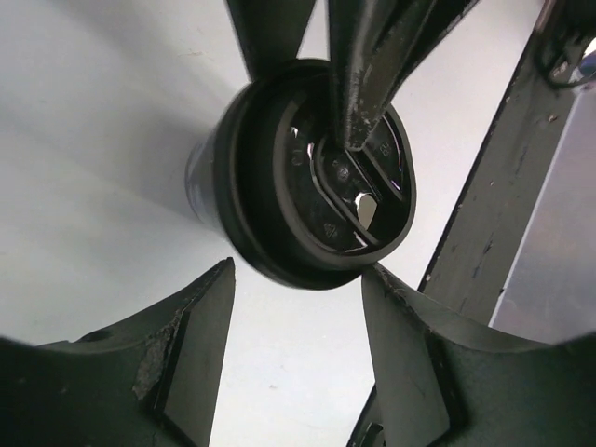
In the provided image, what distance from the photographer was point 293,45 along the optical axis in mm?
142

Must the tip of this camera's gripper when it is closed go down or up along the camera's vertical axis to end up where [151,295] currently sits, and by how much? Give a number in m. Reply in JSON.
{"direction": "down", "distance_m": 0.022}

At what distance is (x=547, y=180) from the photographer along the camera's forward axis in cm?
42.8

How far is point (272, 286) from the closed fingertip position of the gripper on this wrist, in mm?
101

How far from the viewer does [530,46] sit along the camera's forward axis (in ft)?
1.287

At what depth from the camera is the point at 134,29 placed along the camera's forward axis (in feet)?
0.631

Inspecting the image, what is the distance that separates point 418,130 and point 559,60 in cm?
23.5

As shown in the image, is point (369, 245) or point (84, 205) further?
point (84, 205)

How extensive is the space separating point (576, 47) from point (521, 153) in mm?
155

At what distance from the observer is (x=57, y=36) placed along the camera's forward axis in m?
0.175

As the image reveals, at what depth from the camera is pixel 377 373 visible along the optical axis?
4.72 inches

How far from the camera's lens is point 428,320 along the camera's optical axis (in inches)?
3.33

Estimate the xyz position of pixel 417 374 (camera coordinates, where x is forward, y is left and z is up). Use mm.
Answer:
(79, -25, -32)

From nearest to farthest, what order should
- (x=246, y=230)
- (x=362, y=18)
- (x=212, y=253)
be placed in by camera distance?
(x=362, y=18) → (x=246, y=230) → (x=212, y=253)

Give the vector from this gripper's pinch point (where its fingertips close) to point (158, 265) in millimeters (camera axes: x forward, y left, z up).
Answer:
(59, 80, -5)

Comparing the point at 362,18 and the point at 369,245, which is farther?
the point at 369,245

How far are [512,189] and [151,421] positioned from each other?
41.8cm

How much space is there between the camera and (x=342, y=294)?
278 mm

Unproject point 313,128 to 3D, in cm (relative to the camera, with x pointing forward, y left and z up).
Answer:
(13.1, -0.4, 3.5)

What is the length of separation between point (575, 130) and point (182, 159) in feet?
1.634

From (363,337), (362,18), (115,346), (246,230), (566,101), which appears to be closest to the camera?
(115,346)

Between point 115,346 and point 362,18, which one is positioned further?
point 362,18

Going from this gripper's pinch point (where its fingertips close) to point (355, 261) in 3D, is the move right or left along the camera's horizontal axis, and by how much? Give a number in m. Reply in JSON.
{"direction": "right", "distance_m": 0.022}

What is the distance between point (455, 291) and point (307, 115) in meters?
0.284

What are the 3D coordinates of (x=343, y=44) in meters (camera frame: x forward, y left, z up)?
(0.100, -0.012, 0.051)

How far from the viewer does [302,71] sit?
140 millimetres

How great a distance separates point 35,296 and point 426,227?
0.287m
